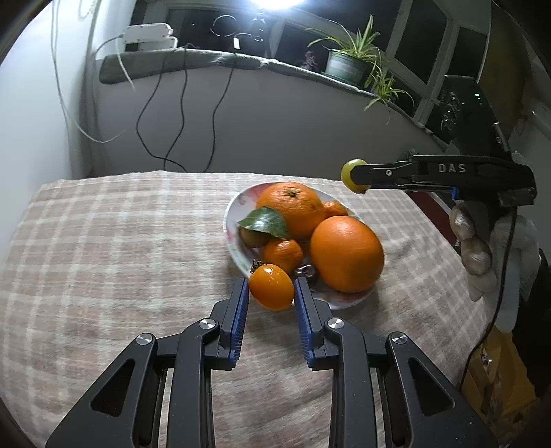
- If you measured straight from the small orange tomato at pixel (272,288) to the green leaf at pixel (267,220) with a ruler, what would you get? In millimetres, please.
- They're about 89 millimetres apart.
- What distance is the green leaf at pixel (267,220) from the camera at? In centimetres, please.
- Approximately 19.2 centimetres.
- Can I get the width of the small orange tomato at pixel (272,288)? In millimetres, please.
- Just about 28 millimetres.
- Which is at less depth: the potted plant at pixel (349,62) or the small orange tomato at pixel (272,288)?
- That's the small orange tomato.
